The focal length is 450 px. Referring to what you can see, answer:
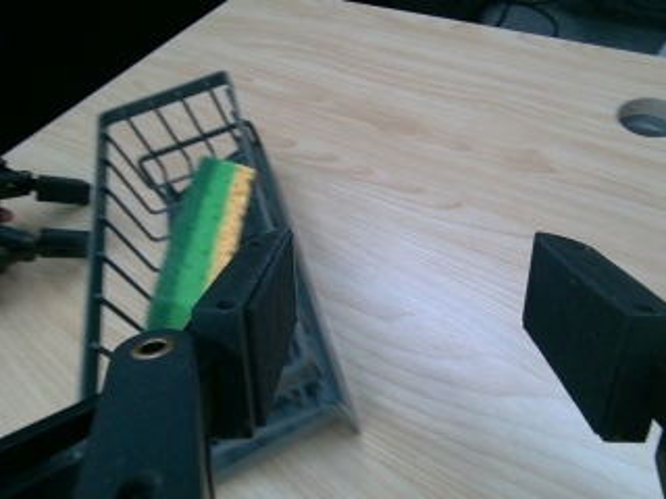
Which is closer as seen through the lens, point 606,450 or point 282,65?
point 606,450

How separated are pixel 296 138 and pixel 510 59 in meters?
0.22

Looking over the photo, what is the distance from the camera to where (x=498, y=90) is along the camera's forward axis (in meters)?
0.40

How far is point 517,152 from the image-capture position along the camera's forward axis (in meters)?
0.35

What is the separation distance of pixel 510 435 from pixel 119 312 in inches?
8.18

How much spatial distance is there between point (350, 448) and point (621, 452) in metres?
0.14

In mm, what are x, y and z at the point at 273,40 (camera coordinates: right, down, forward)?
(-69, -247, 541)

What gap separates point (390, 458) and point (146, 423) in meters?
0.21

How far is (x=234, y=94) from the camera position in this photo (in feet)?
0.97

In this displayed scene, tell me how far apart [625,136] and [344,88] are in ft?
0.84

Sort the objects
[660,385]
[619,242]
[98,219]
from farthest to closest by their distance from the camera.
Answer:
1. [619,242]
2. [98,219]
3. [660,385]

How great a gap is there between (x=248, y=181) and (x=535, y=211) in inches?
7.96

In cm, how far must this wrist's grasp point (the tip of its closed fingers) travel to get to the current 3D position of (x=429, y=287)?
18.9

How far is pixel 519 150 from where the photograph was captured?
34.8 centimetres

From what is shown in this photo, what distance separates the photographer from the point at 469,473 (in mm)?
224

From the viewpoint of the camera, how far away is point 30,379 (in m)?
0.33

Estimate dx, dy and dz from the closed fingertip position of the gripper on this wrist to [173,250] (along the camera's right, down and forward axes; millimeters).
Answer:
(-89, -6, 95)

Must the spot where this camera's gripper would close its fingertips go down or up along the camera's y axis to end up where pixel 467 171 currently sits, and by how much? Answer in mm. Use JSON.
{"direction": "up", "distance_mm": 68}

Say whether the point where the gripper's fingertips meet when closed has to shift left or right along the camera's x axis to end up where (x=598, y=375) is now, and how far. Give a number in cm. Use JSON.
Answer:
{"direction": "right", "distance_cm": 2.6}

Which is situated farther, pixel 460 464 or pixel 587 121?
pixel 587 121

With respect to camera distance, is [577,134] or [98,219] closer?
[98,219]

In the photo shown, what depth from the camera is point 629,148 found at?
324 mm

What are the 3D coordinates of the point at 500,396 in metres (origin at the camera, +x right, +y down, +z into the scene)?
(0.093, 0.081, 0.242)

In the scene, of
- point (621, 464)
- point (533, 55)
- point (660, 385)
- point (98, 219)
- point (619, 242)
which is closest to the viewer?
point (660, 385)

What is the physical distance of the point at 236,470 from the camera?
238 mm

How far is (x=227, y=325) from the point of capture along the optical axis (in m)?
0.07

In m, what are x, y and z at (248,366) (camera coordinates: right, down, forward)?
(-0.013, 0.019, 0.074)
